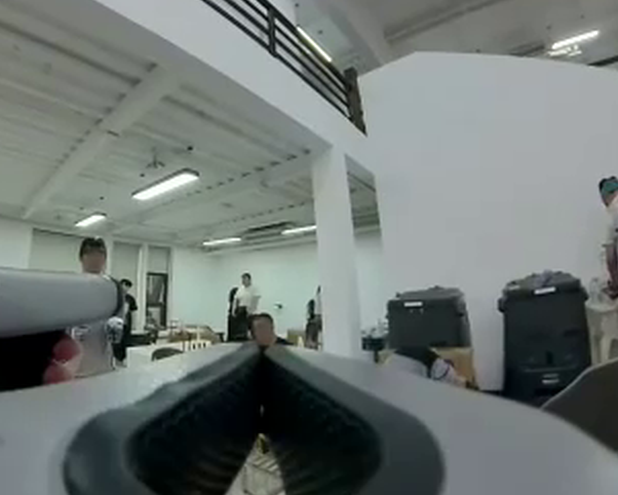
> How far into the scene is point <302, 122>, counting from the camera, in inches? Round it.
~85 inches
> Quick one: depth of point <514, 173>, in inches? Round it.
~100 inches
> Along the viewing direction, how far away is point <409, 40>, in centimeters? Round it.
~565 centimeters
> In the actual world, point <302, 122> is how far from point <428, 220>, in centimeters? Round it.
~156 centimeters
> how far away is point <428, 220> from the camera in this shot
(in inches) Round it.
~115 inches
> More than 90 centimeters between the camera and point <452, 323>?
Yes
